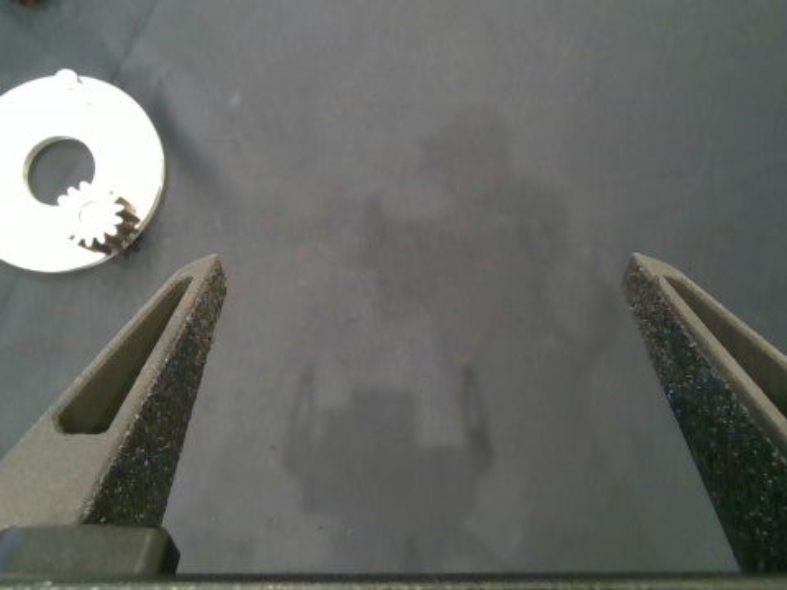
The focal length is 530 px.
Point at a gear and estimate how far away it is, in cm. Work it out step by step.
Position in the image: (102, 230)
Opposite edges: (82, 246), (109, 192)
Size in pixels = √((109 − 82)² + (246 − 192)²) = 60 px
Real size ≈ 3.9 cm
Depth = focal length × real size ÷ size in pixels = 530 × 3.9 ÷ 60 = 34.5 cm
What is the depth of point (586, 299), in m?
0.351
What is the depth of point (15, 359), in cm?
34.7
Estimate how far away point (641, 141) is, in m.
0.367
